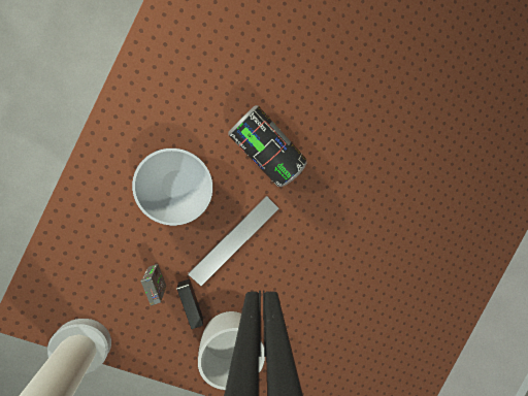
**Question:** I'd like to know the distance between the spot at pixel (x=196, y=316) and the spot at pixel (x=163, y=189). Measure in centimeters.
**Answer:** 22.1

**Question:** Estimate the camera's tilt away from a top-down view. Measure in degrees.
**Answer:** 13

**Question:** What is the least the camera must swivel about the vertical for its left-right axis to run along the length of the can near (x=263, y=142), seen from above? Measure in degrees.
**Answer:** 46

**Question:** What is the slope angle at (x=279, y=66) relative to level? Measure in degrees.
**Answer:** 0

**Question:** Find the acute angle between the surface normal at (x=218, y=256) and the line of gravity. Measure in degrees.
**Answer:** 0

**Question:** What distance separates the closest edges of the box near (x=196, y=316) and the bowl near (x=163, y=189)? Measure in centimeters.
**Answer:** 10.9

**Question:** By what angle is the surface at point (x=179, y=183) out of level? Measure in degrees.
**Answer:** 0

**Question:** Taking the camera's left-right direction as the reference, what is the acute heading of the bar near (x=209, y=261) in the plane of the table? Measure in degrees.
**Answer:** 44

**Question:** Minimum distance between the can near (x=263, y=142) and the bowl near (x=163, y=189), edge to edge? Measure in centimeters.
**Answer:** 5.9

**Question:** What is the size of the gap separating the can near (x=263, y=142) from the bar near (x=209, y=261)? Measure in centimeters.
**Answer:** 2.9

